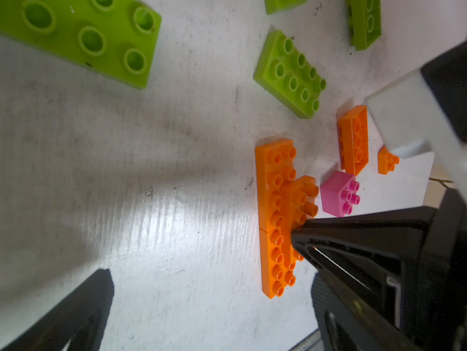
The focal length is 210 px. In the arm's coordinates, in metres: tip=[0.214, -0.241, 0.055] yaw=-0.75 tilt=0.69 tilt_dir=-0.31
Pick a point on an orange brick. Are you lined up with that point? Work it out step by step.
Orange brick: at (354, 122)
Spot straight below the gripper: (172, 238)
Offset right in the image ≈ 0.186 m
Offset up in the image ≈ 0.061 m
Image right, in the arm's axes = (cos(yaw), sin(yaw)) = (cos(-0.75), sin(-0.75)) = (0.732, -0.682)
Image up, in the arm's axes = (-sin(yaw), cos(yaw)) = (0.682, 0.732)
Move = offset right * image right + offset up * image up = 0.186 * (0.732, -0.682) + 0.061 * (0.682, 0.732) = (0.178, -0.082) m
Target = tip + move = (0.214, -0.241) + (0.178, -0.082) = (0.392, -0.323) m
Distance to move = sqrt(0.178^2 + (-0.082)^2) = 0.196 m
Lined up (within 0.02 m)? 0.196 >= 0.02, so no
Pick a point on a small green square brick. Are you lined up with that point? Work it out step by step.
Small green square brick: at (288, 77)
Spot straight below the gripper: (172, 238)
Offset right in the image ≈ 0.080 m
Offset up in the image ≈ 0.091 m
Image right, in the arm's axes = (cos(yaw), sin(yaw)) = (cos(-0.75), sin(-0.75)) = (0.732, -0.682)
Image up, in the arm's axes = (-sin(yaw), cos(yaw)) = (0.682, 0.732)
Move = offset right * image right + offset up * image up = 0.080 * (0.732, -0.682) + 0.091 * (0.682, 0.732) = (0.121, 0.012) m
Target = tip + move = (0.214, -0.241) + (0.121, 0.012) = (0.335, -0.229) m
Distance to move = sqrt(0.121^2 + 0.012^2) = 0.122 m
Lined up (within 0.02 m)? 0.122 >= 0.02, so no
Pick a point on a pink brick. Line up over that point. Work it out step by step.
Pink brick: at (339, 189)
Spot straight below the gripper: (172, 238)
Offset right in the image ≈ 0.161 m
Offset up in the image ≈ 0.003 m
Image right, in the arm's axes = (cos(yaw), sin(yaw)) = (cos(-0.75), sin(-0.75)) = (0.732, -0.682)
Image up, in the arm's axes = (-sin(yaw), cos(yaw)) = (0.682, 0.732)
Move = offset right * image right + offset up * image up = 0.161 * (0.732, -0.682) + 0.003 * (0.682, 0.732) = (0.120, -0.108) m
Target = tip + move = (0.214, -0.241) + (0.120, -0.108) = (0.334, -0.349) m
Distance to move = sqrt(0.120^2 + (-0.108)^2) = 0.161 m
Lined up before moving (within 0.02 m)? 0.161 >= 0.02, so no
